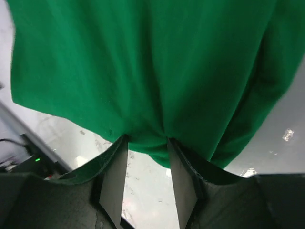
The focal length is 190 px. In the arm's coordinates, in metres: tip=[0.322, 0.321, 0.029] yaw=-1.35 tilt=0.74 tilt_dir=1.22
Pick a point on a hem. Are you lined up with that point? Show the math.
Hem: at (145, 143)
Going straight down, the gripper lands at: (149, 140)
Gap right in the image ≈ -0.004 m
Gap up in the image ≈ -0.004 m
Image right, in the arm's axes = (cos(yaw), sin(yaw)) = (cos(-1.35), sin(-1.35)) = (0.219, -0.976)
Image up, in the arm's axes = (-sin(yaw), cos(yaw)) = (0.976, 0.219)
Move = gap right × image right + gap up × image up = -0.004 × (0.219, -0.976) + (-0.004) × (0.976, 0.219) = (-0.005, 0.003) m
Target = tip + move = (0.322, 0.321) + (-0.005, 0.003) = (0.317, 0.324) m
Distance to move = √((-0.005)² + 0.003²) = 0.006 m
Lined up (within 0.02 m)? 0.006 < 0.02, so yes
